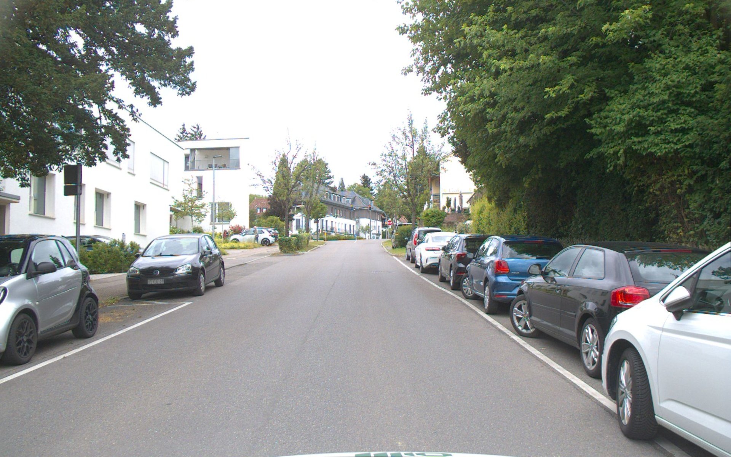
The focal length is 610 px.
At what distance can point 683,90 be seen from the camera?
34.8ft

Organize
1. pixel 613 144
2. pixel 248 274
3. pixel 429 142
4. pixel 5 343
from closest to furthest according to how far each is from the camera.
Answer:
pixel 5 343 → pixel 613 144 → pixel 248 274 → pixel 429 142

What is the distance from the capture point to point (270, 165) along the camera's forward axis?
126 ft

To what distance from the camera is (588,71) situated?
1277 cm

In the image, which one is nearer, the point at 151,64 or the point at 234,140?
the point at 151,64

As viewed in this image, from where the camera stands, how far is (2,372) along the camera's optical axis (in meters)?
6.83

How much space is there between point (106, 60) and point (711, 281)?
1307cm

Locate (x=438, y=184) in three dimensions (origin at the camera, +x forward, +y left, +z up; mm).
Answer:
(72372, -7918, 4577)

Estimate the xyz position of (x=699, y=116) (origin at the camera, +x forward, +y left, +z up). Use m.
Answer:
(10.66, -5.68, 1.79)

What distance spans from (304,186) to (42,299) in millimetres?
47399

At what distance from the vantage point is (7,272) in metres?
7.56

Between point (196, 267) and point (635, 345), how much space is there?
38.6ft

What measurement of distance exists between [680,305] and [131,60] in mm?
11582

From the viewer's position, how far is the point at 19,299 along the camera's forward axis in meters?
7.43

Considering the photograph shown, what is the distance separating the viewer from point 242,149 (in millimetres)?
70045

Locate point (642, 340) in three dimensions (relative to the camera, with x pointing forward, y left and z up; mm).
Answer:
(4497, -1984, -805)

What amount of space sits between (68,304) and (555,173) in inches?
553

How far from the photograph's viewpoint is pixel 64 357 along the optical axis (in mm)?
7610

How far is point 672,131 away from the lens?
10.8 m

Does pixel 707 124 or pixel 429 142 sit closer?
pixel 707 124

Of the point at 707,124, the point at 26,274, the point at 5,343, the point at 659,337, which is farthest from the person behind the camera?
the point at 707,124

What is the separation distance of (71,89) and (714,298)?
970cm
